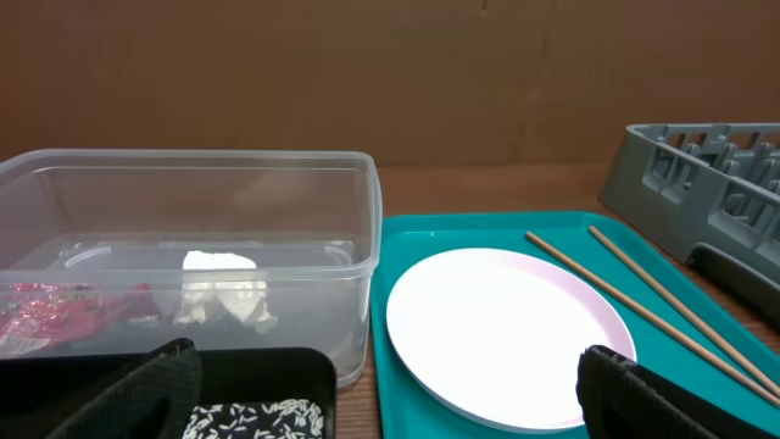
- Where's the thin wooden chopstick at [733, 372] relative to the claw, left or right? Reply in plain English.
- With respect to the fingers, the thin wooden chopstick at [733, 372] is located on the right.
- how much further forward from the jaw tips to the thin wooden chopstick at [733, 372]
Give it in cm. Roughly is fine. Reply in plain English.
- The approach-axis offset between the TCP and the thin wooden chopstick at [733, 372] is 14 centimeters.
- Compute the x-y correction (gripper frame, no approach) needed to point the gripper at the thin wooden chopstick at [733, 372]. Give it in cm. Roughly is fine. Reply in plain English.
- To line the gripper up with the thin wooden chopstick at [733, 372] in its own frame, it should move 26 centimeters right and 16 centimeters down.
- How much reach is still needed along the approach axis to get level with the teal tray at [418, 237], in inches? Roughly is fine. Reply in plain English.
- Along where the gripper points, the separation between its tips and the teal tray at [418, 237] is 12 inches.
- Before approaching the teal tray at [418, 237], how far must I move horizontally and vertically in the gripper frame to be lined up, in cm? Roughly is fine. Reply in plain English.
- To center the teal tray at [418, 237] on the tool axis, the gripper moves 3 centimeters right and 14 centimeters down.
